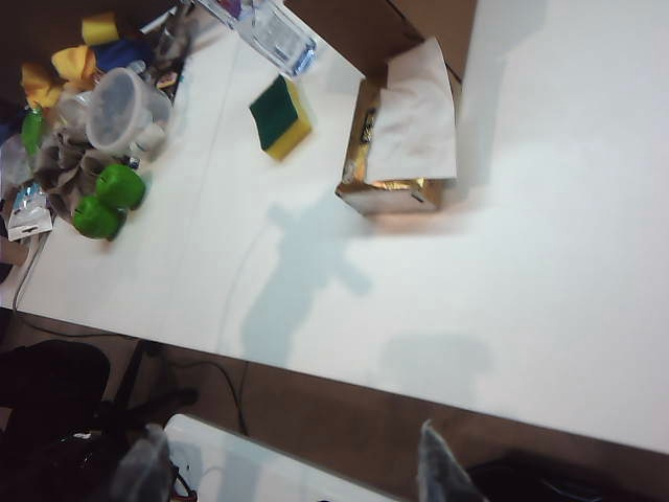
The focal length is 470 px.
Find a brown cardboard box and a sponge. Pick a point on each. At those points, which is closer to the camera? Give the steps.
Brown cardboard box: at (370, 31), depth ≈ 44.7 cm
Sponge: at (282, 120), depth ≈ 63.7 cm
Depths: 44.7 < 63.7
Answer: brown cardboard box
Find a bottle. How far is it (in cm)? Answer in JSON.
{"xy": [263, 26], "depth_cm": 62.4}
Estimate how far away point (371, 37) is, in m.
0.453
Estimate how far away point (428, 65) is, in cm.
44.6
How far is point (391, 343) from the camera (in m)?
0.458
